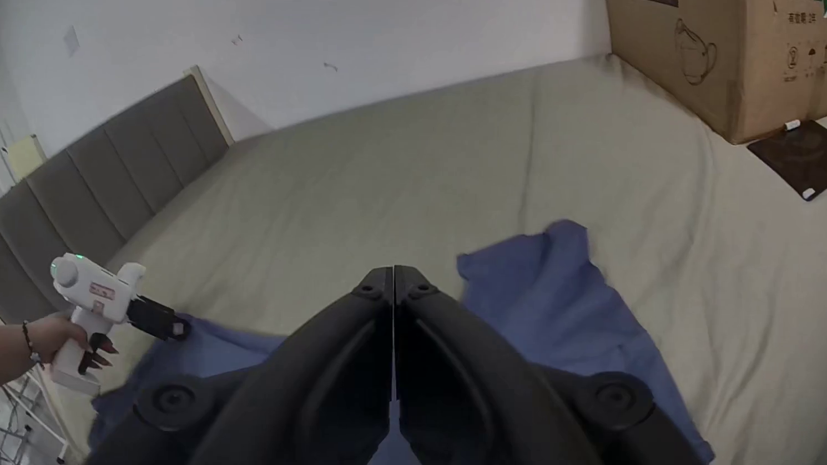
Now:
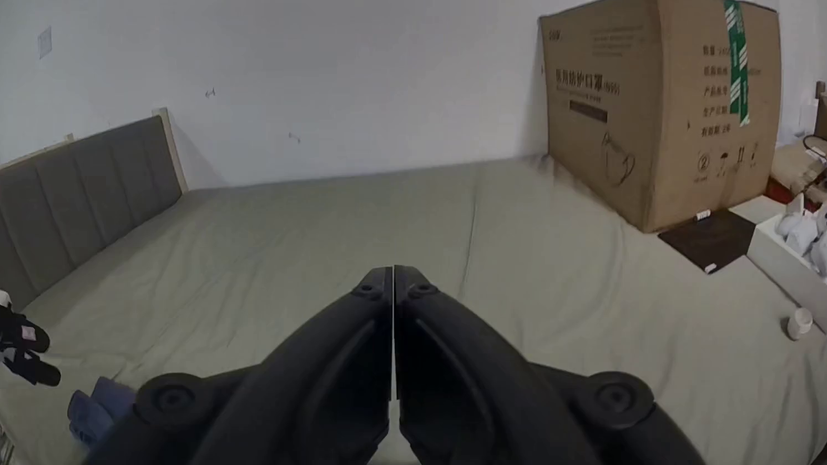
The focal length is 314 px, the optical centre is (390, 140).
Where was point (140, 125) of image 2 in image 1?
[172, 89]
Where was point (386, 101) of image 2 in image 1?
[421, 11]
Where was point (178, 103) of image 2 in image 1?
[207, 58]
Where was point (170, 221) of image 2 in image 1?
[215, 176]
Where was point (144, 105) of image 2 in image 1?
[174, 69]
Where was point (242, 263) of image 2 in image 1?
[279, 208]
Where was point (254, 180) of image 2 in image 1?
[297, 119]
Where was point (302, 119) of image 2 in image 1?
[334, 46]
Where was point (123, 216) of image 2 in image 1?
[169, 182]
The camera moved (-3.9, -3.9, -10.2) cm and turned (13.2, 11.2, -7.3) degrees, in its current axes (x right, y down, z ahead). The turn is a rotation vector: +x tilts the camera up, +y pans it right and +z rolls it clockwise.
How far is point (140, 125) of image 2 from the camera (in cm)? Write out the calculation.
Same point in image 1: (172, 89)
Lens distortion: too large to triangulate
Depth by eye ≈ 97.5 cm
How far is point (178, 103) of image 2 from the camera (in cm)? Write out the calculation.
Same point in image 1: (207, 58)
Lens distortion: too large to triangulate
Depth by eye ≈ 113.9 cm
